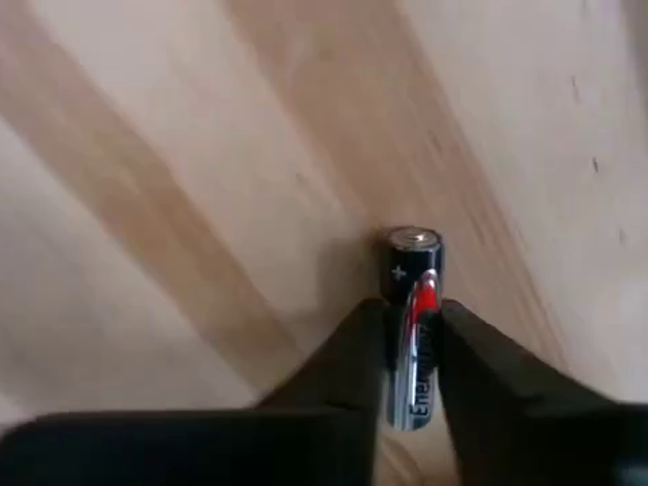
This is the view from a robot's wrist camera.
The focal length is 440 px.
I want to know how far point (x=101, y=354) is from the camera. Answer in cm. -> Close to 10.1 cm.
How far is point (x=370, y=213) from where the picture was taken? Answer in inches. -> Close to 3.7 in.
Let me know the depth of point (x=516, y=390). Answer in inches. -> It's 2.3 in away.
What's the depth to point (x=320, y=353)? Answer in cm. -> 7.5 cm from the camera.
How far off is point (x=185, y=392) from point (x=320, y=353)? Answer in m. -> Somewhere around 0.049 m.
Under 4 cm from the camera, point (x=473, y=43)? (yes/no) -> no
